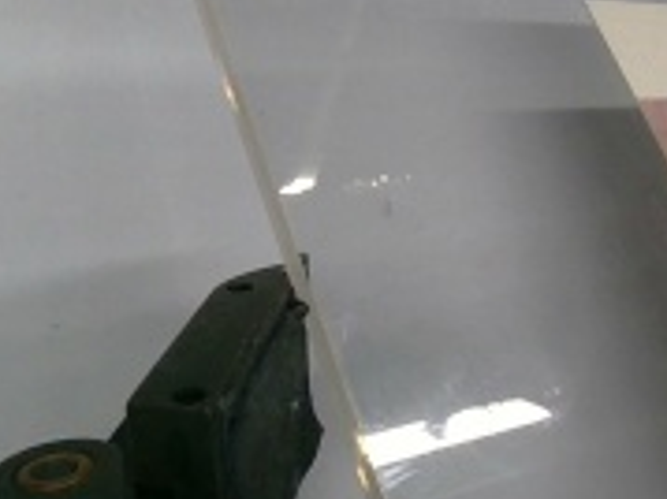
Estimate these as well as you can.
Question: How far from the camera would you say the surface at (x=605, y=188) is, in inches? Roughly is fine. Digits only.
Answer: 6

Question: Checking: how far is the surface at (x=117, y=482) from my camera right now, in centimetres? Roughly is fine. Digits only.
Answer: 7

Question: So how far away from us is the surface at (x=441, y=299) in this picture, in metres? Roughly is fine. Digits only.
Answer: 0.14

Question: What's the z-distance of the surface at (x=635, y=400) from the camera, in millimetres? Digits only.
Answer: 147

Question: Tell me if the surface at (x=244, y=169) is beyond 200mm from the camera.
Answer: no

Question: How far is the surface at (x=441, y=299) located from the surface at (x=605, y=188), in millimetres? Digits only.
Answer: 50

